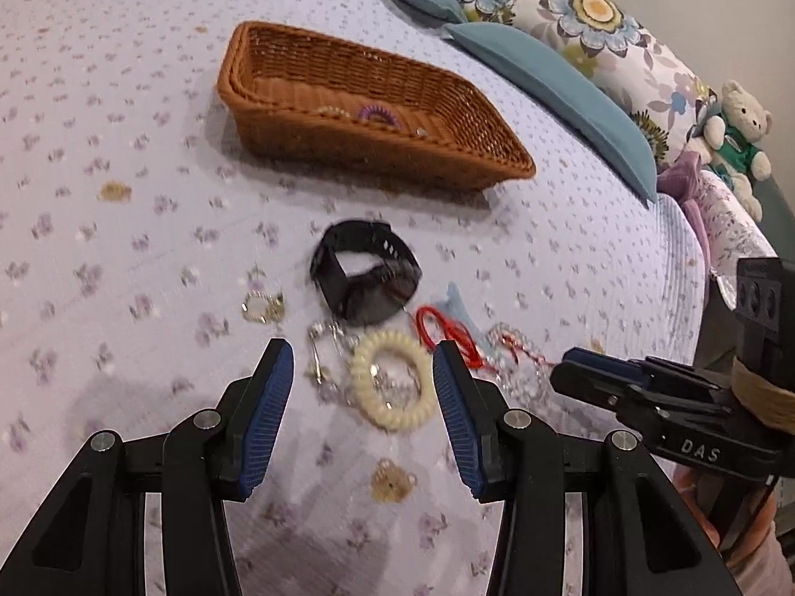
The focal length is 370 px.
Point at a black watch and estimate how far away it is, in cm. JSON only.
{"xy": [368, 298], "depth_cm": 19.2}
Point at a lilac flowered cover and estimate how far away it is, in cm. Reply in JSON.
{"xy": [90, 225], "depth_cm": 16.7}
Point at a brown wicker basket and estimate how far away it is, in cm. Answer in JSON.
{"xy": [295, 87], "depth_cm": 34.7}
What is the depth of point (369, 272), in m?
0.189
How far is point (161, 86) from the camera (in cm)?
27.8
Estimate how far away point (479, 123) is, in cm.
38.8
